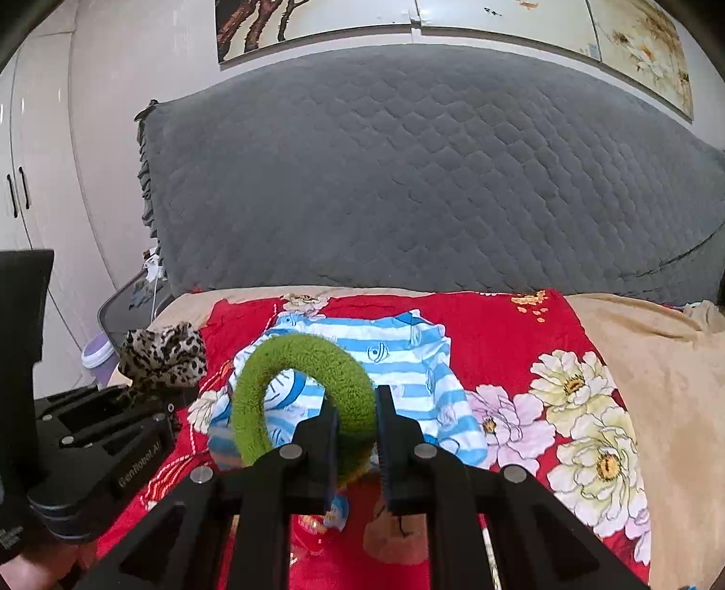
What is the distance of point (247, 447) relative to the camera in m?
0.12

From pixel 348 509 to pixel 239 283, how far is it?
65.3 cm

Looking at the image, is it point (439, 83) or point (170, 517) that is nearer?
point (170, 517)

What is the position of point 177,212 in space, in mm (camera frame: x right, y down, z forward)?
(-528, -248, 695)

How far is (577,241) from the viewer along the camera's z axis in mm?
572

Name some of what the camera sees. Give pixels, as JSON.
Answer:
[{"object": "fuzzy green ring", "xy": [305, 368]}, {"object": "beige sheet", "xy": [671, 392]}]

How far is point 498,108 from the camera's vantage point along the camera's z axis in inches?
19.45

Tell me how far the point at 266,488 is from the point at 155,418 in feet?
0.31

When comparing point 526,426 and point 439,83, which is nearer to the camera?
point 526,426

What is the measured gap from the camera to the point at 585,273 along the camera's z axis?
59.4cm

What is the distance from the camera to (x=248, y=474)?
0.06 metres

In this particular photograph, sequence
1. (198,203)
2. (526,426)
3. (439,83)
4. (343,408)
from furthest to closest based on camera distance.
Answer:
(198,203)
(439,83)
(526,426)
(343,408)

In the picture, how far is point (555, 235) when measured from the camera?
0.58 meters

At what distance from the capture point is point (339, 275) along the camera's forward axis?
708 millimetres

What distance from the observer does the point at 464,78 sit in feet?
1.58

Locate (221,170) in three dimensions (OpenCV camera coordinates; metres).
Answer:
(-0.353, -0.322, 0.635)

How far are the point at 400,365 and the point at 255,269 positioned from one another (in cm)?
47.9

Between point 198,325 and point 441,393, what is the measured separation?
1.787 ft
